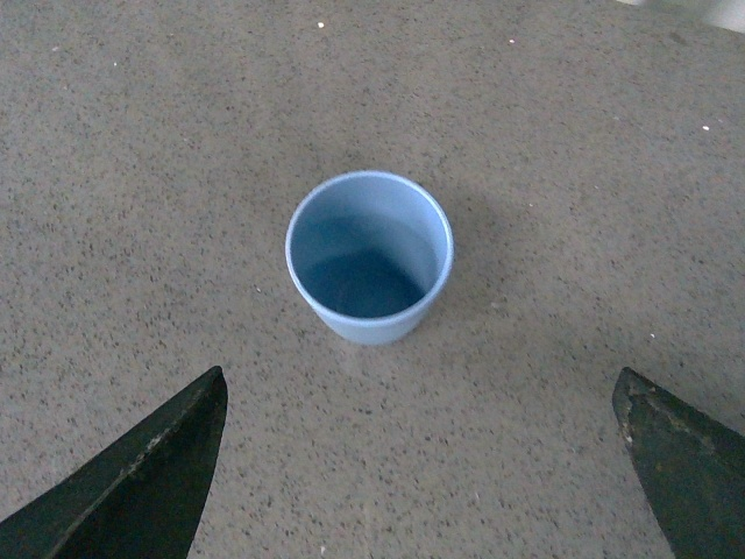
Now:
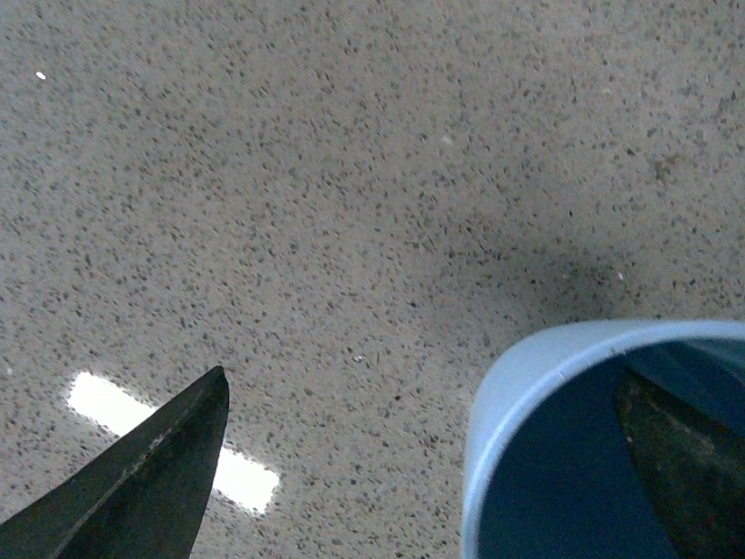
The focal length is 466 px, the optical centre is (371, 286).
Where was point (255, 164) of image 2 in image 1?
[203, 192]
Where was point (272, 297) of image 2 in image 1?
[209, 259]
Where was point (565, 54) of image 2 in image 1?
[367, 141]
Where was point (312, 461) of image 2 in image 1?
[229, 350]
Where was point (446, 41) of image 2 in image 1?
[308, 135]
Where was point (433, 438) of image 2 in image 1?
[302, 329]
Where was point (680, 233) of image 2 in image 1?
hidden
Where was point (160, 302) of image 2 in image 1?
[137, 265]
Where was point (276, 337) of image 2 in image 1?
[210, 280]
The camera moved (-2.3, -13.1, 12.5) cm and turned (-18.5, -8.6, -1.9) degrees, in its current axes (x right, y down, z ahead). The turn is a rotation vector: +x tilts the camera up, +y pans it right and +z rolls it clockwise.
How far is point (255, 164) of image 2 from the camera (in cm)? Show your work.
Match in image 1: (203, 192)
Lens distortion: small
Corrected for the turn = (203, 192) rotated by (18.5, 8.6, 1.9) degrees = (269, 21)
Parallax in y = 21 - 164 = -143 px
Pixels from centre = 21 - 286 = -265 px
Depth = (focal length × move down - pixels from centre × move ahead) / parallax = (466 × (-13.1) - (-265) × 12.5) / (-143) = (-6104.6 - (-3312.5)) / (-143) = -2792.1 / (-143) = 19.5 cm
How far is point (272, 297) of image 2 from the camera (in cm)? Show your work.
Match in image 1: (209, 259)
Lens distortion: small
Corrected for the turn = (209, 259) rotated by (18.5, 8.6, 1.9) degrees = (279, 99)
Parallax in y = 99 - 297 = -198 px
Pixels from centre = 99 - 286 = -187 px
Depth = (focal length × move down - pixels from centre × move ahead) / parallax = (466 × (-13.1) - (-187) × 12.5) / (-198) = (-6104.6 - (-2337.5)) / (-198) = -3767.1 / (-198) = 19.0 cm
